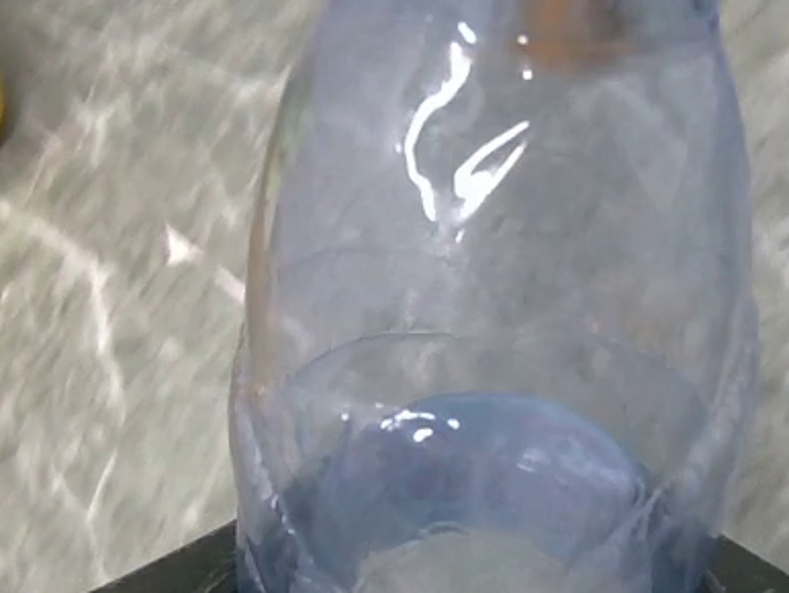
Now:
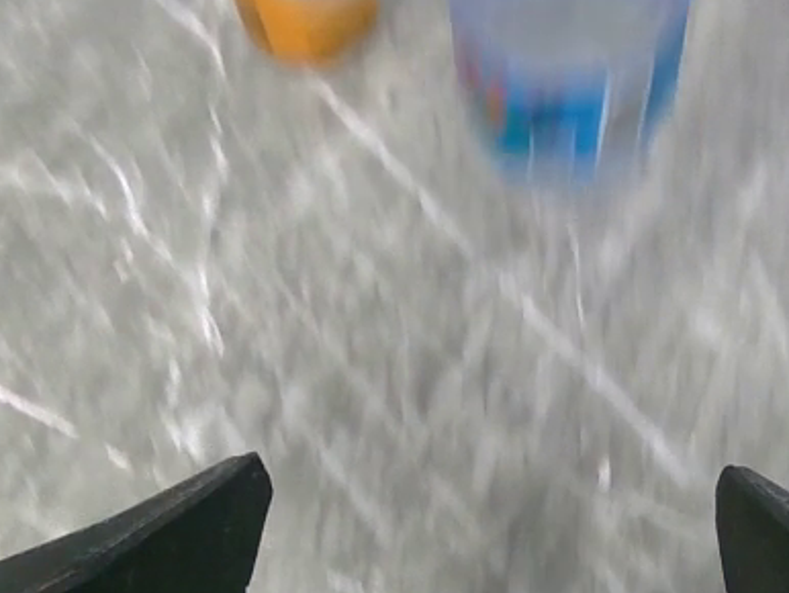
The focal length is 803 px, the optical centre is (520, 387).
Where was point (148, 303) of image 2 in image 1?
[393, 221]
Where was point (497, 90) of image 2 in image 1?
moved
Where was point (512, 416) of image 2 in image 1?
[759, 379]
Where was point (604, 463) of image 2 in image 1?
out of view
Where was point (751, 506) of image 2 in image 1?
on the gripper
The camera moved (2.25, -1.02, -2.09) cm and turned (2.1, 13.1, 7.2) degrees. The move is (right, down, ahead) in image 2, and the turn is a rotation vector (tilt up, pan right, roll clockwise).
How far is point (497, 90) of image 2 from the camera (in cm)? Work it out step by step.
Match in image 1: it moved, so can't triangulate
Estimated depth ≈ 18.5 cm
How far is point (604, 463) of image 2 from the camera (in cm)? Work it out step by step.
Match in image 1: out of view, so can't triangulate
Estimated depth ≈ 32.2 cm
